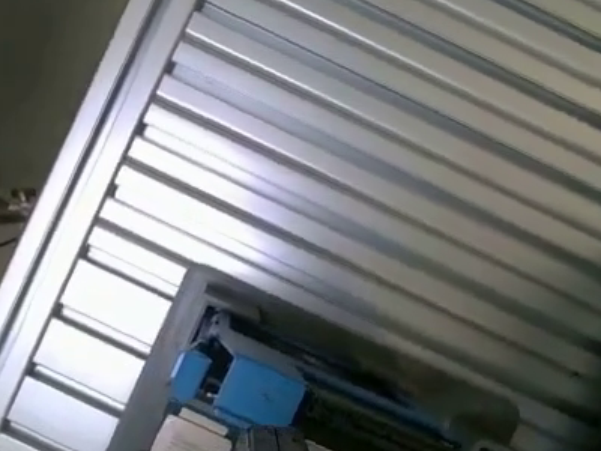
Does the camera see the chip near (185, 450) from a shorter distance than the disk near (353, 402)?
No
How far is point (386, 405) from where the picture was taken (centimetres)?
Roughly 23.8cm.
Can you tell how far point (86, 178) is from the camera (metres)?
It's roughly 0.343m from the lens.
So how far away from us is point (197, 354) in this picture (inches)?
About 7.5in.
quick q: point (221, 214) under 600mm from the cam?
Yes
